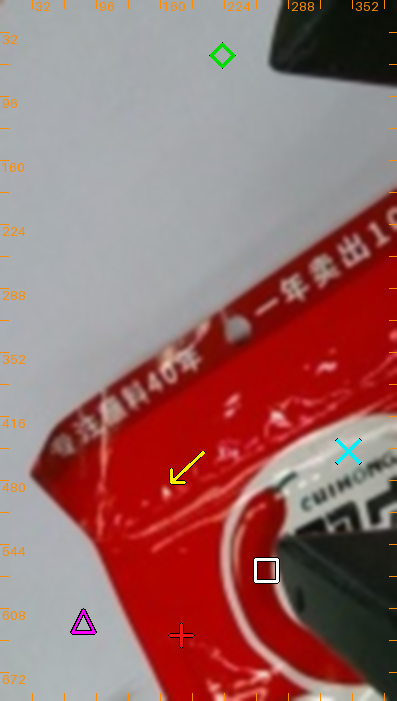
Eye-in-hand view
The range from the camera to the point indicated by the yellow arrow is 0.212 m.
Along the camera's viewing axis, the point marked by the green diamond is 0.220 m out.
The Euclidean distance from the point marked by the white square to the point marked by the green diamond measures 0.149 m.
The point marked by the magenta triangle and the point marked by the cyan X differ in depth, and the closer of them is the point marked by the cyan X.
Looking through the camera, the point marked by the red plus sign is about 0.212 m away.
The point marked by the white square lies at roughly 0.197 m from the camera.
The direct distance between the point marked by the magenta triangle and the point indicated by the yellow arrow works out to 0.067 m.
